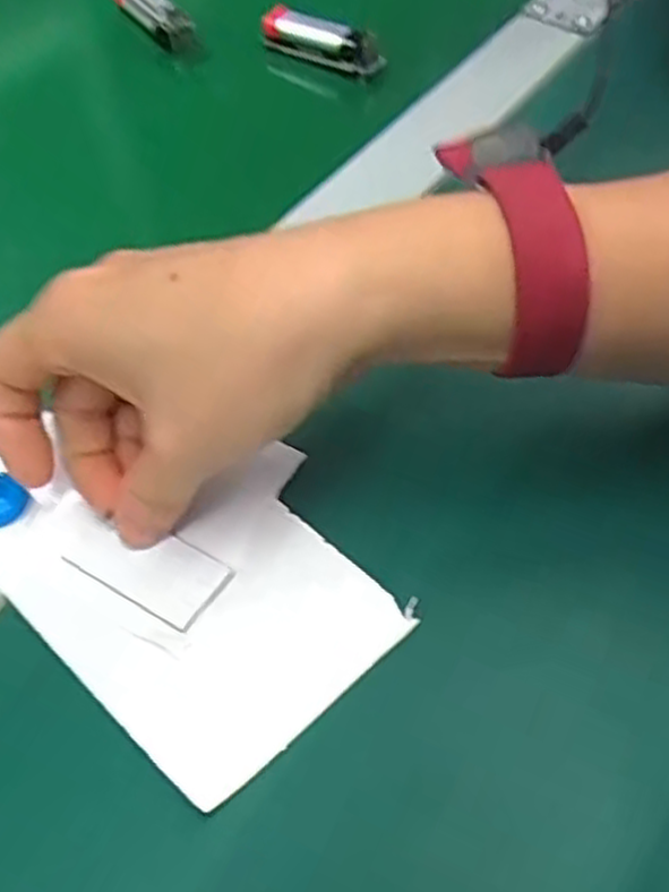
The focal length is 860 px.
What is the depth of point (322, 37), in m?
0.43
